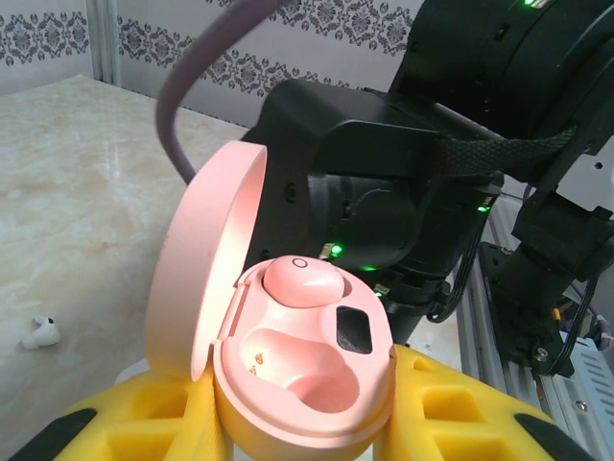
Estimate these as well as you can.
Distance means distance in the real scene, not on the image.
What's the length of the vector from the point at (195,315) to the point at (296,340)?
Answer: I get 2.6 cm.
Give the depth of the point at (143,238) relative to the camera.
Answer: About 39.0 cm from the camera.
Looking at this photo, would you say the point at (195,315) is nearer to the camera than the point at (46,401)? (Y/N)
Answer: Y
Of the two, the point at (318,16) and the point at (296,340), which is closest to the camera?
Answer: Pretty sure it's the point at (296,340).
